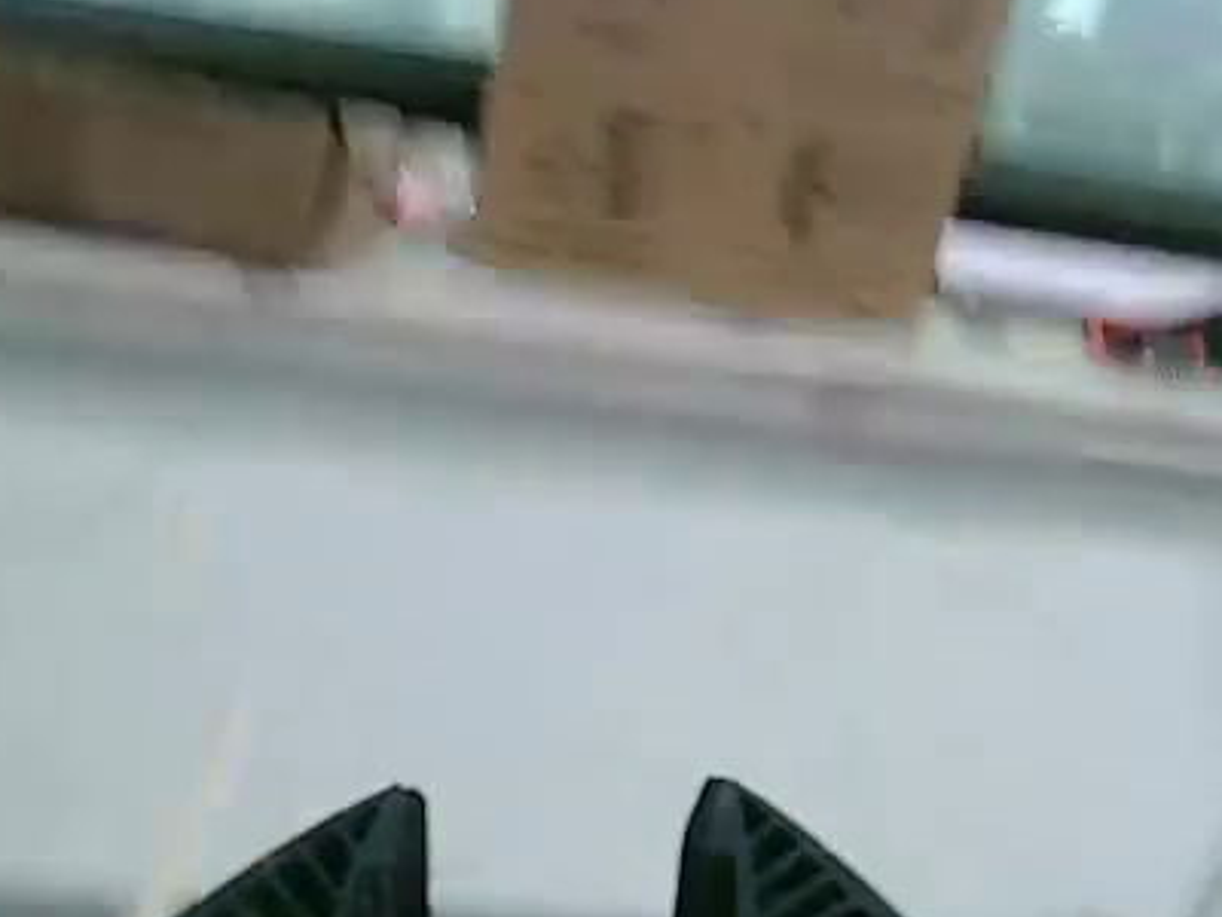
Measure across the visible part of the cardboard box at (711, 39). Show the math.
Real size ≈ 16.7 cm
Endpoints: (509, 0), (985, 93)
Size in pixels = √((985 − 509)² + (93 − 0)²) = 485 px
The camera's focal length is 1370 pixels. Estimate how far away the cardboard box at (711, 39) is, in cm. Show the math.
Depth = focal length × real size / size in pixels = 1370 × 16.7 / 485 = 47.2 cm
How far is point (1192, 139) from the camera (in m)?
0.66
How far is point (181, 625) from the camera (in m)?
0.51
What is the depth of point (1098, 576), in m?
0.55
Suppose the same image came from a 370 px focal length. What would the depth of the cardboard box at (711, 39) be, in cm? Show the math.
Depth = focal length × real size / size in pixels = 370 × 16.7 / 485 = 12.7 cm
